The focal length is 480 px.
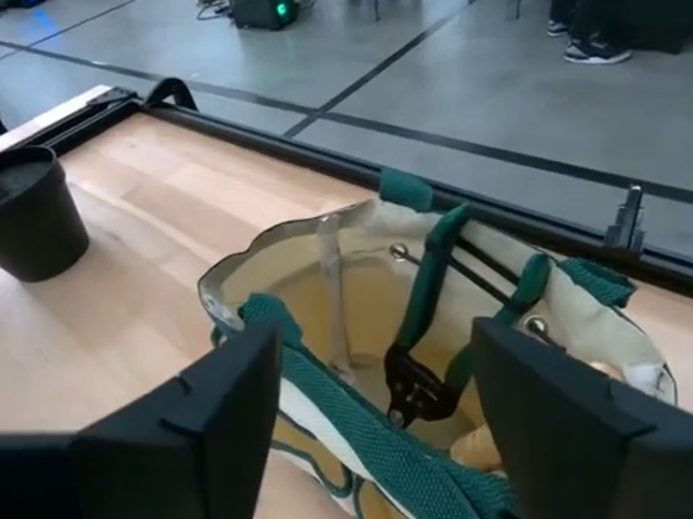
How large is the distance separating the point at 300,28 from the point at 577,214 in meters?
2.548

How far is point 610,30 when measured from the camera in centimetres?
232.9

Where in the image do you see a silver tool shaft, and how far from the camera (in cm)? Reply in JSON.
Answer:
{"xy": [338, 295], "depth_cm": 26.4}

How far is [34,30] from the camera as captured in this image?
13.949 feet

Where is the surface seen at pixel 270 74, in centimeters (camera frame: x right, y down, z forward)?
(-45.4, -111.5, 283.7)

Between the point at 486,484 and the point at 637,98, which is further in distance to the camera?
the point at 637,98

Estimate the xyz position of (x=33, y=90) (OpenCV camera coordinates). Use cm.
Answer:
(-223.4, -120.9, 331.5)

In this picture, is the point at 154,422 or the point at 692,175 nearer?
the point at 154,422

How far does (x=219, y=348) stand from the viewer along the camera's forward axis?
0.283 ft

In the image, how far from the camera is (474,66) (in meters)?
2.474

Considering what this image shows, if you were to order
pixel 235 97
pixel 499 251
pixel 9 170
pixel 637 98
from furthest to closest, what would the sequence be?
pixel 235 97, pixel 637 98, pixel 9 170, pixel 499 251

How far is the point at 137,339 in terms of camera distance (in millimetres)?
388

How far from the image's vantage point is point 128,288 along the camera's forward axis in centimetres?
43.6

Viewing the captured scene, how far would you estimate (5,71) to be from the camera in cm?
375.4

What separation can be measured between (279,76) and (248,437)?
2962 millimetres

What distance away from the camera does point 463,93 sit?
2.291 metres

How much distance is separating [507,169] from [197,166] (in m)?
1.494

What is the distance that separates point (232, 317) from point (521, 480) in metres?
0.144
